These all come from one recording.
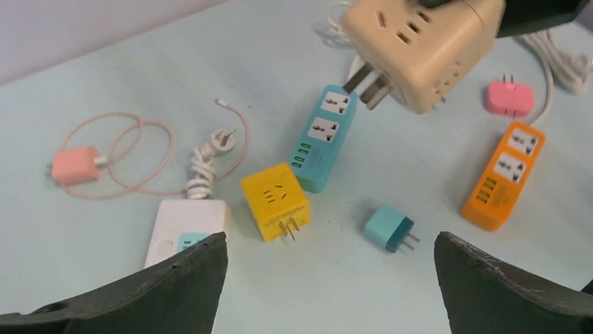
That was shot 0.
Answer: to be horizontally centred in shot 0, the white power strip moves right.
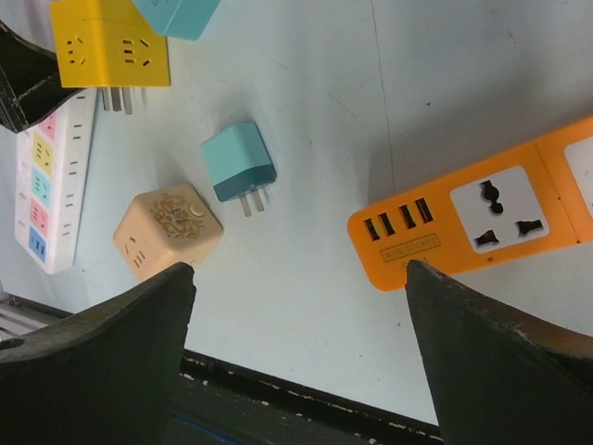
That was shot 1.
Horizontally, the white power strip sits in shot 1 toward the left.
